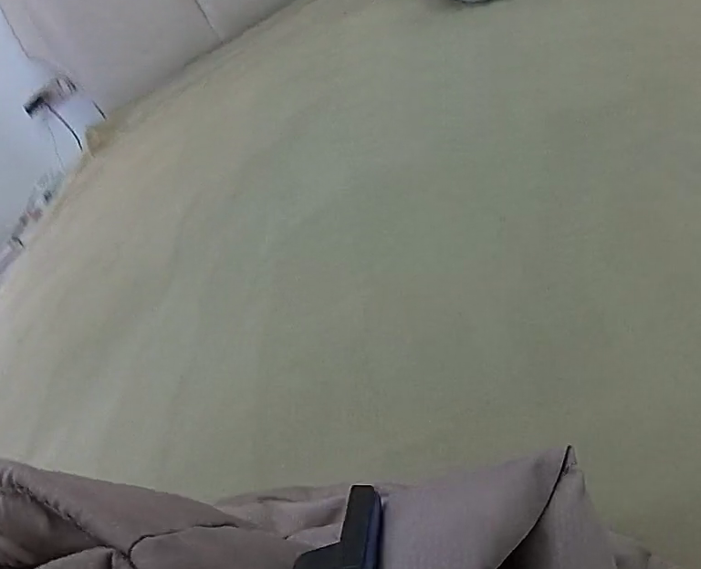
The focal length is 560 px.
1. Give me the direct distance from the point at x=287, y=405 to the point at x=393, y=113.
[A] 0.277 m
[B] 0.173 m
[A]
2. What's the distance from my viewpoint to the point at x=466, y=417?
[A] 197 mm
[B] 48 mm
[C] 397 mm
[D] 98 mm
[A]
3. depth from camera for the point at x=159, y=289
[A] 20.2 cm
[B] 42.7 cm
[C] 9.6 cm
[B]
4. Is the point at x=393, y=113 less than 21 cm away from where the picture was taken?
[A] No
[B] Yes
[A]
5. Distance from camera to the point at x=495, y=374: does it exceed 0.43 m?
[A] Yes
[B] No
[B]
